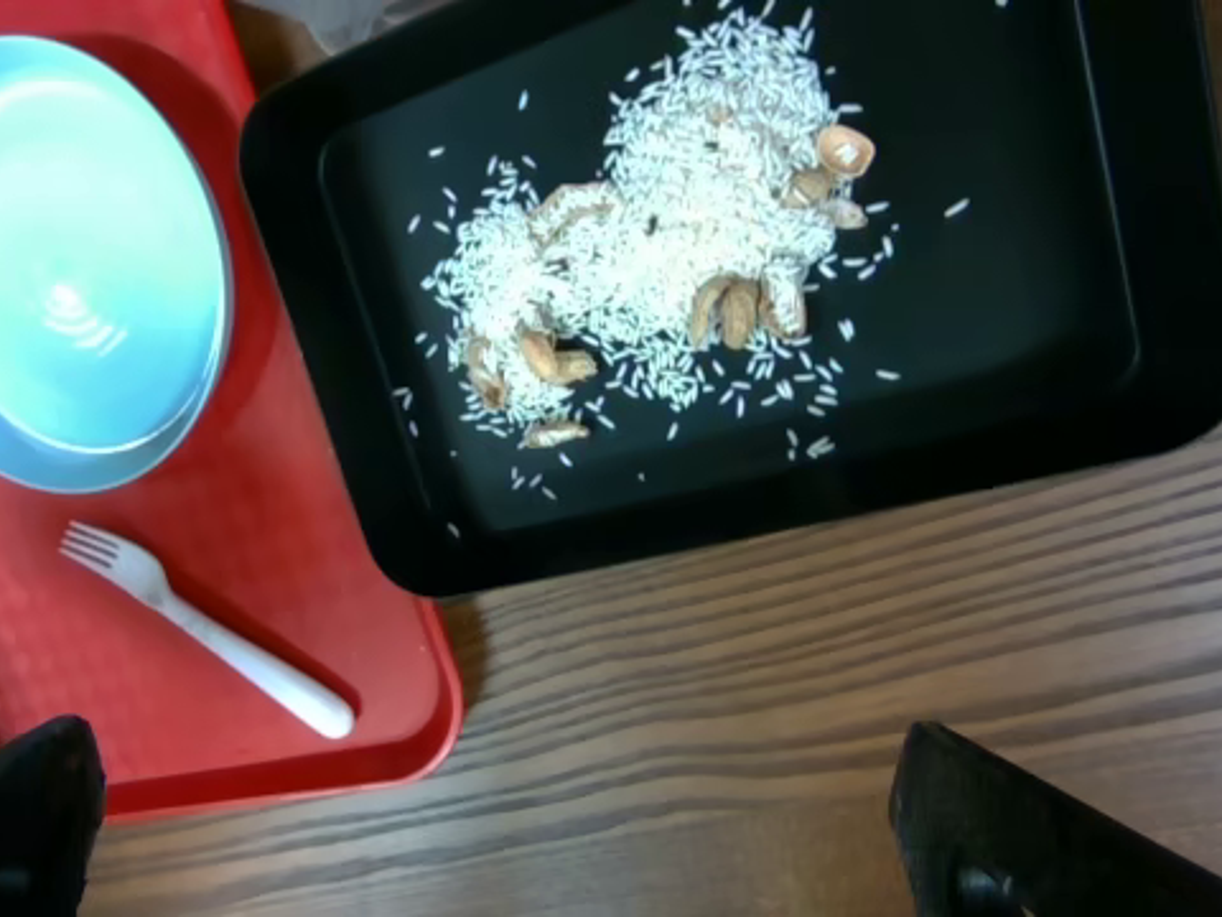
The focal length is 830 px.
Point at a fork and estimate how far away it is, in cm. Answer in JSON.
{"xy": [92, 548], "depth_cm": 38.9}
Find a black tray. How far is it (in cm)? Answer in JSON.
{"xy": [1050, 309], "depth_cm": 25.8}
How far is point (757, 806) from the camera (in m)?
0.329
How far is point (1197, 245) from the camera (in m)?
0.223
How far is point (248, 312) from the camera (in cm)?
33.9
